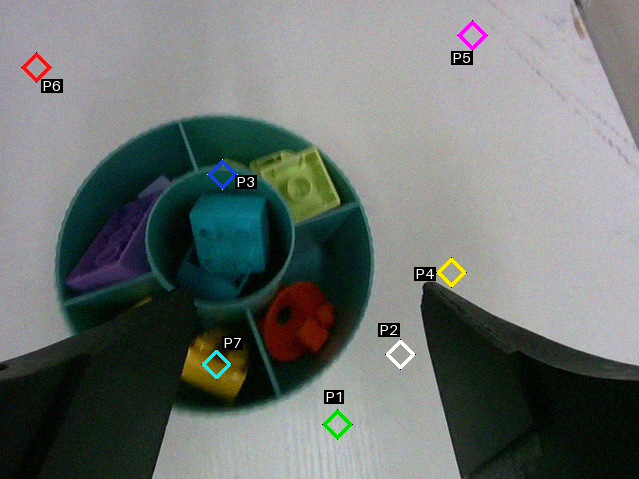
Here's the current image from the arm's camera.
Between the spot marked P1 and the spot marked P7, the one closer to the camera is the spot marked P7.
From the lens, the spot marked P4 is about 31 cm away.
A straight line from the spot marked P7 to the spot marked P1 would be 12 cm long.
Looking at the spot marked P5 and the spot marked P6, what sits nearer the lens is the spot marked P6.
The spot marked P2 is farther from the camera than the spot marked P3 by 11 cm.
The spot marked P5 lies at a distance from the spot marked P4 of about 25 cm.
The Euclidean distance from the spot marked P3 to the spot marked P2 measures 19 cm.
